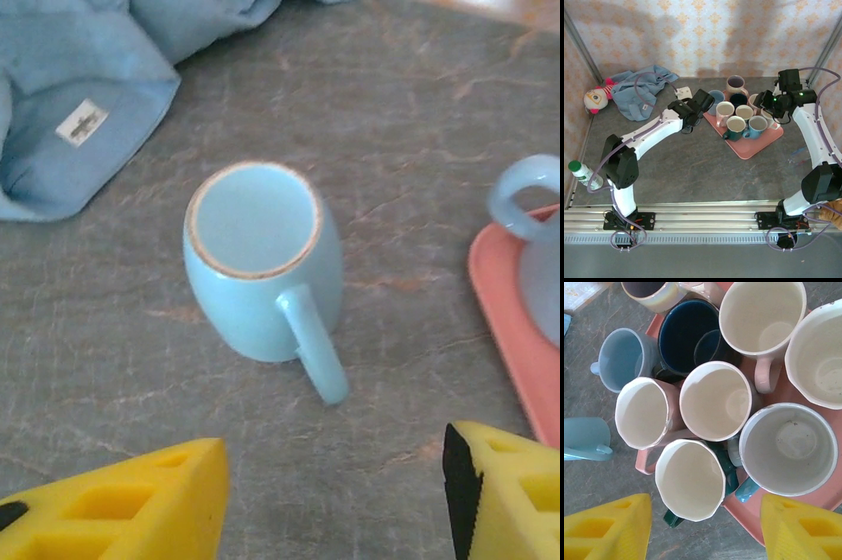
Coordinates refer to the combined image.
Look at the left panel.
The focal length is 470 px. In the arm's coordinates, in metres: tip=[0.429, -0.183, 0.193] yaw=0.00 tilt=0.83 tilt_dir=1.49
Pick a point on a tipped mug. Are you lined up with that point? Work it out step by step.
Tipped mug: at (266, 258)
Going straight down, the gripper lands at: (312, 457)
Error right in the picture ~ -0.021 m
Error up in the picture ~ 0.074 m
Picture right, in the arm's axes = (cos(yaw), sin(yaw)) = (cos(0.00), sin(0.00)) = (1.000, 0.000)
Picture up, in the arm's axes = (-sin(yaw), cos(yaw)) = (0.000, 1.000)
Move = error right * picture right + error up * picture up = -0.021 * (1.000, 0.000) + 0.074 * (0.000, 1.000) = (-0.021, 0.074) m
Goal = tip + move = (0.429, -0.183) + (-0.021, 0.074) = (0.408, -0.109) m
Distance to move = sqrt((-0.021)**2 + 0.074**2) = 0.077 m
Lined up (within 0.02 m)? 0.077 >= 0.02, so no
